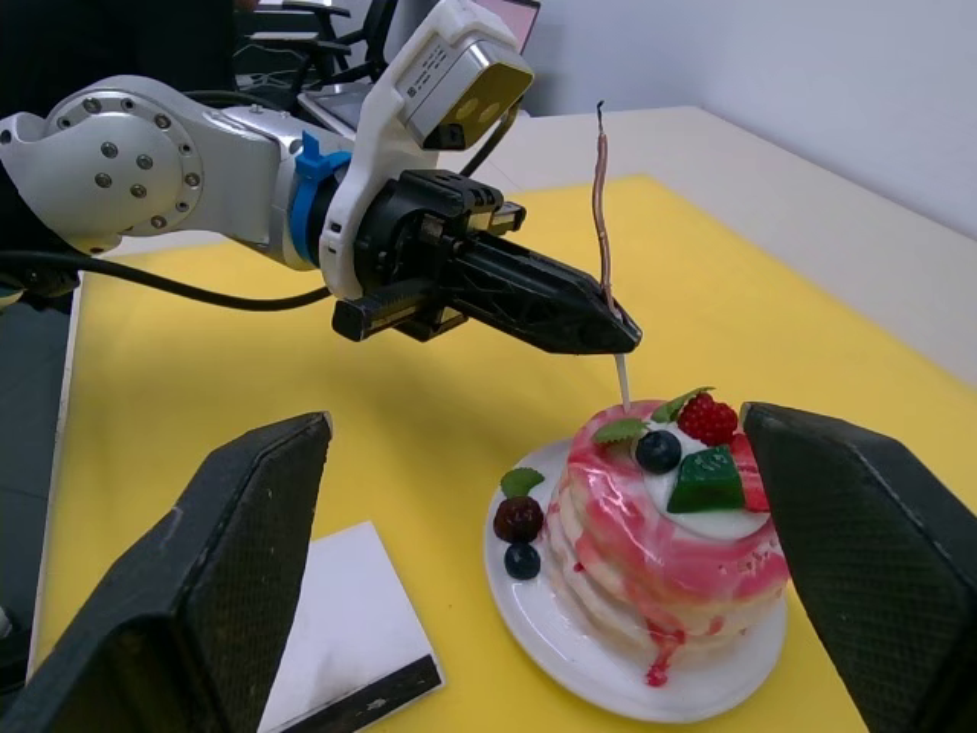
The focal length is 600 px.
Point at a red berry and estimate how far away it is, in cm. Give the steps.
Position in the image: (710, 420)
Edge pixels: (684, 406), (733, 433)
Size in pixels = sqrt((733 - 684)**2 + (433 - 406)**2) = 56 px
True size ~ 1.8 cm
Distance from the camera = focal length * true size / size in pixels = 600 * 1.8 / 56 = 19.3 cm
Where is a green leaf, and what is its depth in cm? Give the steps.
Position in the image: (521, 480)
Edge pixels: (504, 494), (534, 468)
Size in pixels = sqrt((534 - 504)**2 + (494 - 468)**2) = 40 px
True size ~ 1.8 cm
Distance from the camera = focal length * true size / size in pixels = 600 * 1.8 / 40 = 27.0 cm
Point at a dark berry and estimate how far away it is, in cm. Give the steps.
Position in the image: (660, 449)
Edge pixels: (635, 452), (681, 452)
Size in pixels = 681 - 635 = 46 px
True size ~ 1.5 cm
Distance from the camera = focal length * true size / size in pixels = 600 * 1.5 / 46 = 19.6 cm
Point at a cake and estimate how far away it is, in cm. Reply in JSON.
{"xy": [663, 548], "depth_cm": 18.6}
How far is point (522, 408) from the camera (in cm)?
32.0
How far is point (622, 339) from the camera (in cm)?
21.5
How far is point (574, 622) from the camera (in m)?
0.218
